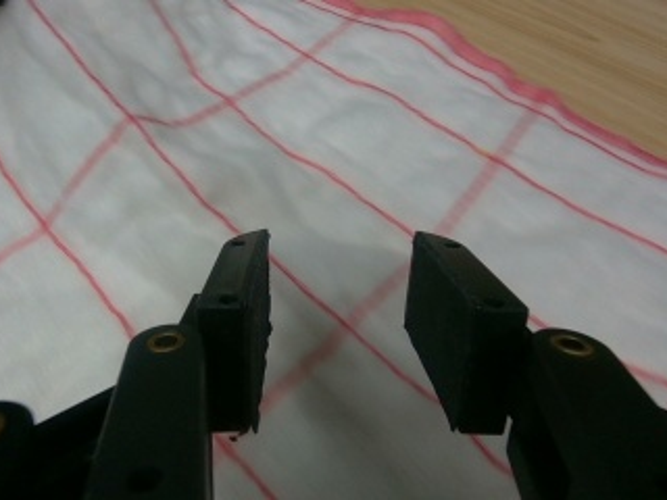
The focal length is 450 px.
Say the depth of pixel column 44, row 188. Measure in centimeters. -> I'd estimate 15.3 cm.
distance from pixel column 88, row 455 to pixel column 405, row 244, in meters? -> Around 0.112 m.
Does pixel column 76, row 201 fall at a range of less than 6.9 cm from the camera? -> nope
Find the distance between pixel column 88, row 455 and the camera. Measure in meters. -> Looks like 0.059 m.
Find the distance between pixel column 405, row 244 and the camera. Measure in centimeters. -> I'd say 15.1 cm.
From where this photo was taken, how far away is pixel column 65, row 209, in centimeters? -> That's 14.9 cm.
